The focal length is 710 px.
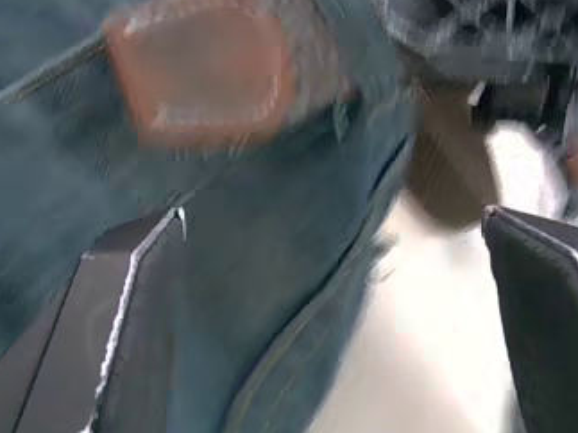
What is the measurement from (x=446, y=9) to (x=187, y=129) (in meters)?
0.070

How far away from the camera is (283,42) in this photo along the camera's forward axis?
0.435ft

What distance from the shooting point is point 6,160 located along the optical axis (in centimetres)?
14.7

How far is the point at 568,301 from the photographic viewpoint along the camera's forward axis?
75 mm

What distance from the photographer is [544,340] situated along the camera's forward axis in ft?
0.268

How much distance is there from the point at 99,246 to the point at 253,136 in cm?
7.3

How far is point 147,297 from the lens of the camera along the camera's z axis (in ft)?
0.246

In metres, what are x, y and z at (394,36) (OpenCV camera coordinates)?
(0.025, -0.042, 0.166)

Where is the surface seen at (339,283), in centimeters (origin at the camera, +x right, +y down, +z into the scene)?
(1.2, 1.7, 17.9)

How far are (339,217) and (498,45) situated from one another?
0.197ft

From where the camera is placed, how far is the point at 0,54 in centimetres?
17.0

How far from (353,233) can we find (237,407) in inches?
1.97

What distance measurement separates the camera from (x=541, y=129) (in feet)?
0.678

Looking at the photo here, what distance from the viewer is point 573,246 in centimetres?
8.0

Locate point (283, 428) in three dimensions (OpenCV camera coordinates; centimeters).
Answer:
(-0.2, 5.2, 17.5)

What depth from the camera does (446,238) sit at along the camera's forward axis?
0.347 metres

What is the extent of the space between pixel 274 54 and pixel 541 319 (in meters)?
0.074

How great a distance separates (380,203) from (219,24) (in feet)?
0.217
